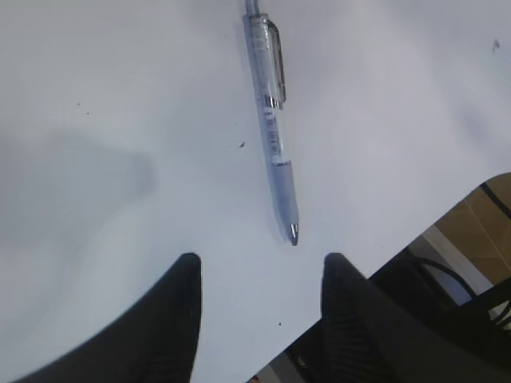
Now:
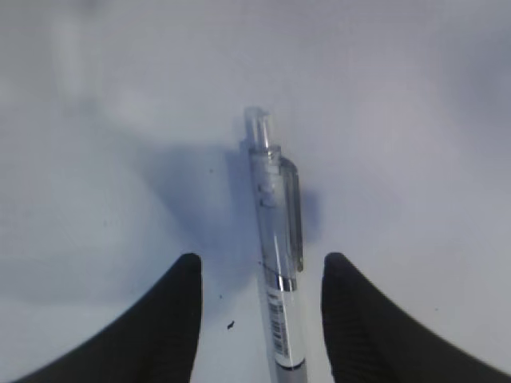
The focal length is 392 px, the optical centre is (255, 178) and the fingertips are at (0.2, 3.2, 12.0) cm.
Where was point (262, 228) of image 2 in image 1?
[258, 69]
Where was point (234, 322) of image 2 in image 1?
[244, 143]
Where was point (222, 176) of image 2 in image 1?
[232, 39]
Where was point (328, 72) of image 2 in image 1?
out of view
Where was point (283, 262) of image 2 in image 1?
[272, 87]
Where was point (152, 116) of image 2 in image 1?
out of view
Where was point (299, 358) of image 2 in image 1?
[288, 157]
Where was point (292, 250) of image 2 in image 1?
[278, 84]
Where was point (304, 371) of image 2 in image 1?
[291, 168]
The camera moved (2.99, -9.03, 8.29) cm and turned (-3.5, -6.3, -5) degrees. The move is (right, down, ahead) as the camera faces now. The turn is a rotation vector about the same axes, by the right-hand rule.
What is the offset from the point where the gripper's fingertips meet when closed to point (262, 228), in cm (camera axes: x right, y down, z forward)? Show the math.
In image 1: (258, 69)
Lens distortion: small
Without the rotation = (258, 69) rotated by (3.5, 6.3, 5) degrees = (313, 44)
Disparity in y = 44 - 228 = -184 px
Pixels from centre = 44 - 178 = -134 px
Depth = (focal length · move down - pixels from centre · move ahead) / disparity = (392 · (-9.03) - (-134) · 8.29) / (-184) = (-3539.76 - (-1110.86)) / (-184) = -2428.9 / (-184) = 13.2 cm
Right of the camera = (x - centre x) · depth / focal length = (262 - 255) · 13.2 / 392 = 0.2 cm
Down from the camera = (y - centre y) · depth / focal length = (228 - 178) · 13.2 / 392 = 1.7 cm
From the fingertips = (right, down, depth) - fingertips = (0.2, 1.7, 13.2) - (0.2, 3.2, 12.0) = (0.0, -1.5, 1.2) cm
Would the fingertips close on that exact spot? no
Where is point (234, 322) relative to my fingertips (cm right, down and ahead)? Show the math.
In image 1: (244, 143)
Lens distortion: small
Without the rotation = (244, 143) rotated by (3.5, 6.3, 5) degrees = (291, 120)
Disparity in y = 120 - 322 = -202 px
Pixels from centre = 120 - 178 = -58 px
Depth = (focal length · move down - pixels from centre · move ahead) / disparity = (392 · (-9.03) - (-58) · 8.29) / (-202) = (-3539.76 - (-480.82)) / (-202) = -3058.94 / (-202) = 15.1 cm
Right of the camera = (x - centre x) · depth / focal length = (234 - 255) · 15.1 / 392 = -0.8 cm
Down from the camera = (y - centre y) · depth / focal length = (322 - 178) · 15.1 / 392 = 5.5 cm
From the fingertips = (right, down, depth) - fingertips = (-0.8, 5.5, 15.1) - (0.2, 3.2, 12.0) = (-1.0, 2.3, 3.1) cm
Would the fingertips close on that exact spot? no
